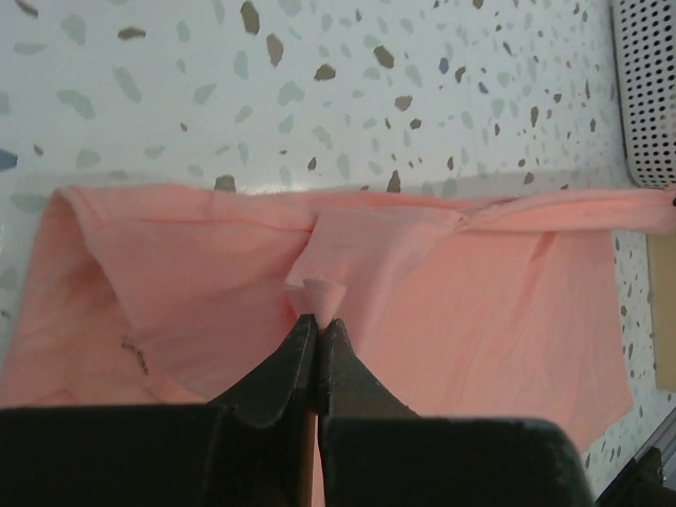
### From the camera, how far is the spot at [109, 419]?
3.3 centimetres.

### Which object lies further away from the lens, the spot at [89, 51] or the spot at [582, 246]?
The spot at [582, 246].

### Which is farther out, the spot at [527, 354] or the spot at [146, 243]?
The spot at [527, 354].

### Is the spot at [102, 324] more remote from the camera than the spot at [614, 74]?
No.

